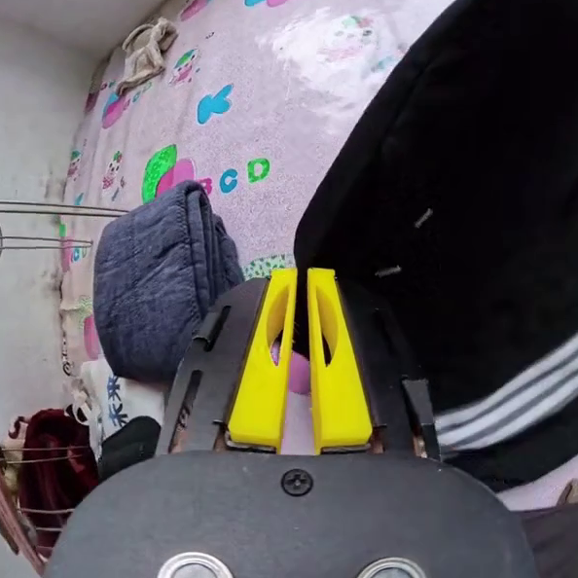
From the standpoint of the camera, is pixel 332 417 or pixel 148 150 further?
pixel 148 150

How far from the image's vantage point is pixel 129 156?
69.2cm

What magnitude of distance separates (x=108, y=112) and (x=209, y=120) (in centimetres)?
73.2

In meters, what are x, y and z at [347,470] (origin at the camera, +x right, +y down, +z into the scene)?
(0.012, 0.039, 0.051)

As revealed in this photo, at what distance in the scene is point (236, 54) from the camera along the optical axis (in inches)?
20.19

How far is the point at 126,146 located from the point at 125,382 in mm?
701

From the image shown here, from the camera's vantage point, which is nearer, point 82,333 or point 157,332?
point 157,332

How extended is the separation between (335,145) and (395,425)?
0.422m

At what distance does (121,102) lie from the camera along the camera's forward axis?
78.8 cm

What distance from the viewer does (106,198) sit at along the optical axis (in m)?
0.743

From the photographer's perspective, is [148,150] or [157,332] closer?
[157,332]

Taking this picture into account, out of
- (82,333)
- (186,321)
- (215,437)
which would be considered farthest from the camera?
(82,333)

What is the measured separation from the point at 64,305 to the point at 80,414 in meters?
0.437

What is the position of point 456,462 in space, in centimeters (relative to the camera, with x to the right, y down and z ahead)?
(21.8, 22.9, 27.8)

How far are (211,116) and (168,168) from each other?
0.162 meters

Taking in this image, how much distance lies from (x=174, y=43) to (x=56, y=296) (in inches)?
43.29

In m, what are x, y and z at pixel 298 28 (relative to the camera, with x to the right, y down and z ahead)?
(0.020, -0.566, 0.433)

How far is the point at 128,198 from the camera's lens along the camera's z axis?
0.667 m

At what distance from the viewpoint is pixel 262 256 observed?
44.7cm

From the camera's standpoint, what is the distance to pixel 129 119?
0.727m

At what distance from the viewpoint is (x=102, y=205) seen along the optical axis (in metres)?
0.753

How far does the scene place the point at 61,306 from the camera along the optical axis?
2.983ft

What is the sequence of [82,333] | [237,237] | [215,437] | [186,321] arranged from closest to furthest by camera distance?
[215,437], [186,321], [237,237], [82,333]
